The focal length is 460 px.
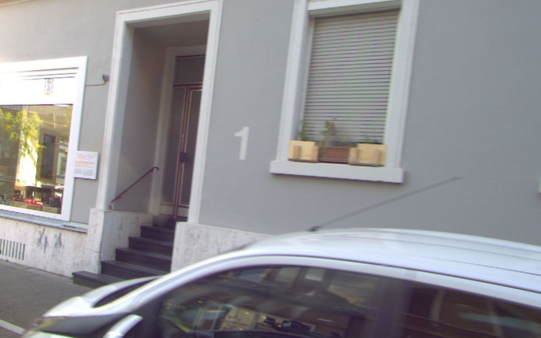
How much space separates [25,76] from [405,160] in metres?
6.35

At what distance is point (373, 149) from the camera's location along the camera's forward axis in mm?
5149

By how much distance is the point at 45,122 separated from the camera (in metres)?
13.4

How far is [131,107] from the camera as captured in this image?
23.0 ft

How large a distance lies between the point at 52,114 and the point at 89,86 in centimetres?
559

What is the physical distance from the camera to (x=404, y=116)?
507 centimetres

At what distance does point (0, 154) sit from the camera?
820 cm

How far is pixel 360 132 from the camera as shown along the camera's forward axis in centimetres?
535

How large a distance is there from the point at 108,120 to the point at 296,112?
2963mm

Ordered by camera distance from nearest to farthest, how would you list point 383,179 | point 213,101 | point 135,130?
point 383,179 → point 213,101 → point 135,130

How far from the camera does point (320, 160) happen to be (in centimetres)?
536

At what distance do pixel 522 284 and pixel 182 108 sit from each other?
6872 mm

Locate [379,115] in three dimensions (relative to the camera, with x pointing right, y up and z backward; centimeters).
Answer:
(116, 56, -533)

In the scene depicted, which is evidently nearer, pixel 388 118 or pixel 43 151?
pixel 388 118

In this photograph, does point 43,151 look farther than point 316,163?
Yes

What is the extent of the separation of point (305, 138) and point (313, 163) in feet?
1.19

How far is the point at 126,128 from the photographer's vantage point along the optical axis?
6.94 m

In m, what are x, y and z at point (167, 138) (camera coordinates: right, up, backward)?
(-1.75, 0.51, -7.74)

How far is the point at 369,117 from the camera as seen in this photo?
210 inches

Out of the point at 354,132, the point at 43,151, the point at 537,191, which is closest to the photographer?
the point at 537,191

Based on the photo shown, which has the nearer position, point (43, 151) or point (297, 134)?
point (297, 134)

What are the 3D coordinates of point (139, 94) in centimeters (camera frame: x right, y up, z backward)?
(-206, 112, -719)

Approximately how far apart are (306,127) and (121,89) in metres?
2.98
